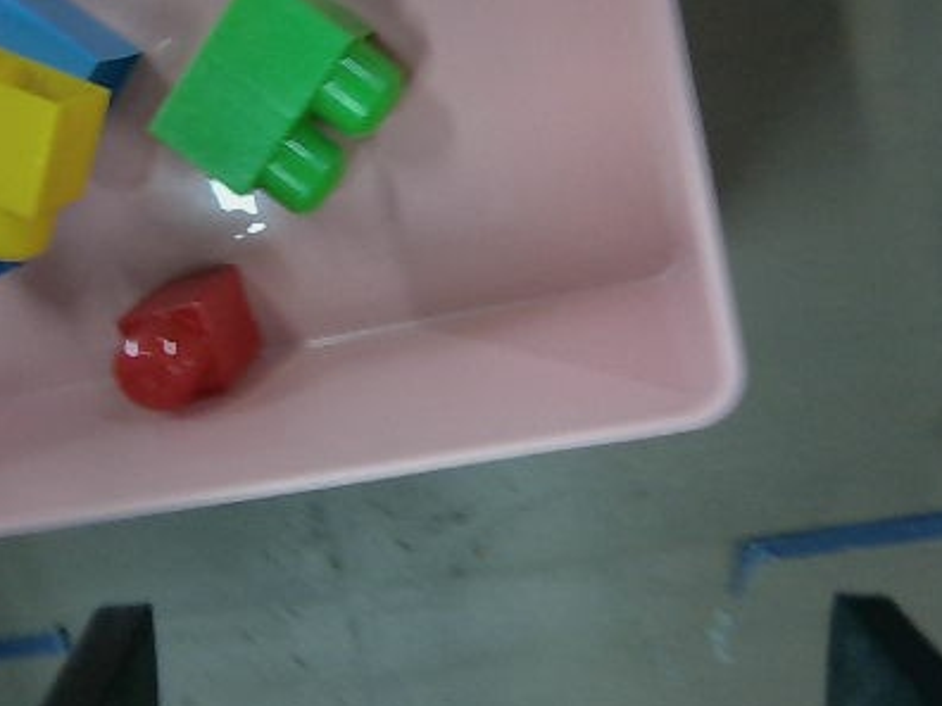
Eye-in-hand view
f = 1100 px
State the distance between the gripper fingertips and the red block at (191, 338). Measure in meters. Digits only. 0.218
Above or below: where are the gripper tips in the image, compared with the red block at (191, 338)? below
